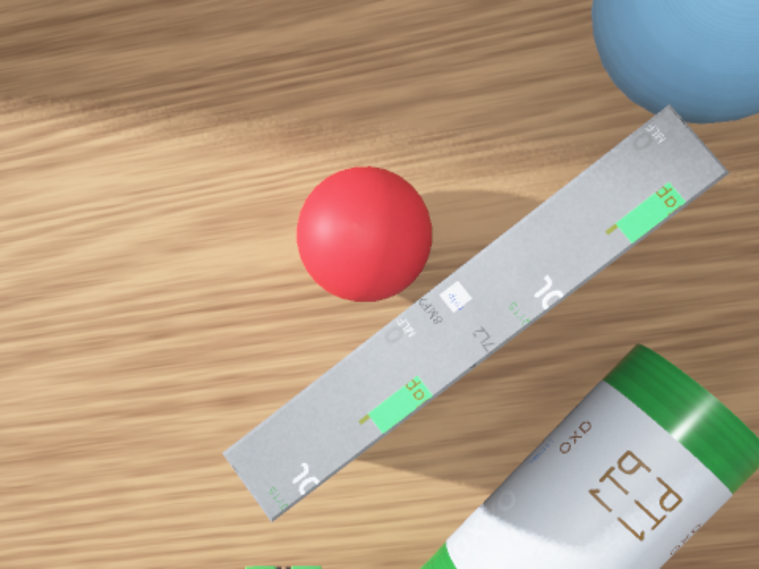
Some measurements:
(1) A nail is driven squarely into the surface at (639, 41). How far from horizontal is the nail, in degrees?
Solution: 27
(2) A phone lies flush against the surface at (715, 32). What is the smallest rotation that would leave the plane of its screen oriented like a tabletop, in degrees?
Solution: 36
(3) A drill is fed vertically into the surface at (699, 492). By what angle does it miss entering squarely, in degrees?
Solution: 28
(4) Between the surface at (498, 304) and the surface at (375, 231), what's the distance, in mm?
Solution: 59
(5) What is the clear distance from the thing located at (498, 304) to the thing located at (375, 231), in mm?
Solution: 9
